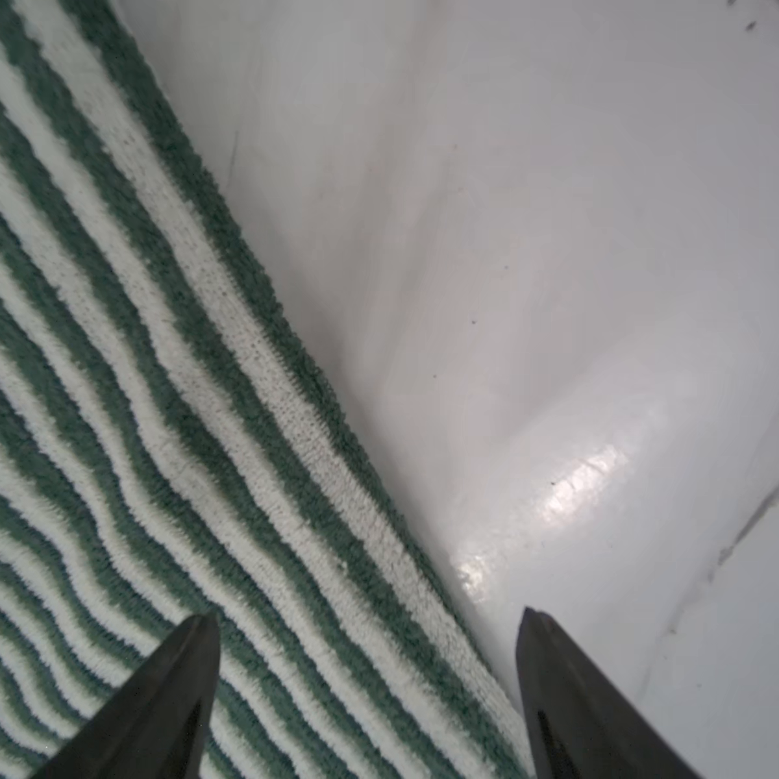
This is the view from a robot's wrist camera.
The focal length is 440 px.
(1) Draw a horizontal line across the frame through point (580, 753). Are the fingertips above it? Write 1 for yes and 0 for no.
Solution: 1
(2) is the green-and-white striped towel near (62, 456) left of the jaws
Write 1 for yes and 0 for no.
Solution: 1
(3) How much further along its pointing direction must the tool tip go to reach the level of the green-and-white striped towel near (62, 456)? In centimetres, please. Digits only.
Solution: 4.8
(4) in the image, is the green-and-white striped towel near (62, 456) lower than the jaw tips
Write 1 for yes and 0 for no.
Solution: 0
